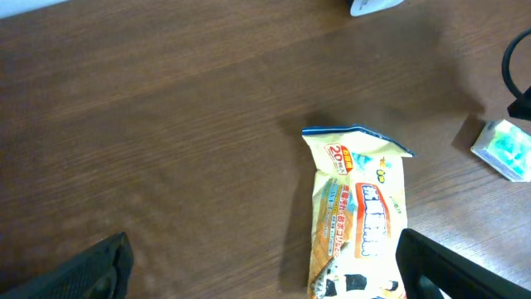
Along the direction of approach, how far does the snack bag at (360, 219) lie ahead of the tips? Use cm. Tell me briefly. Approximately 16.0 cm.
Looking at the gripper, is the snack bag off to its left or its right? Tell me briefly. Right!
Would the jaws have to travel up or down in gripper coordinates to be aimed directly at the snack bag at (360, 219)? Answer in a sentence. It's down in the gripper's frame.
